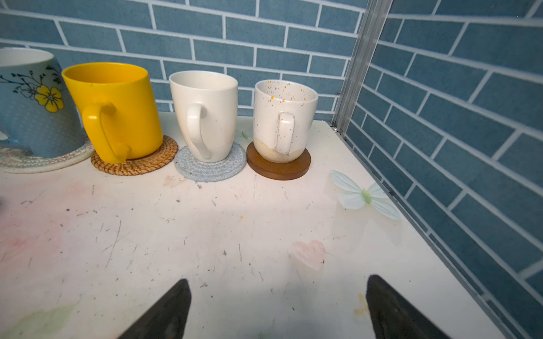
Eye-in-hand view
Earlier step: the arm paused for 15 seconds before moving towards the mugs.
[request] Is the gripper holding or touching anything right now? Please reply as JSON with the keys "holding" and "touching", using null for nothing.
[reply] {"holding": null, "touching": null}
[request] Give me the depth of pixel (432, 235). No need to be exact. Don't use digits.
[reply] thirty-one centimetres
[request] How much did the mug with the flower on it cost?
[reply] Can't tell from the photo.
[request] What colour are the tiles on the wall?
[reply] Blue, with pale grout lines.
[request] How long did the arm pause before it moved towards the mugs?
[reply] It paused for 15 seconds.
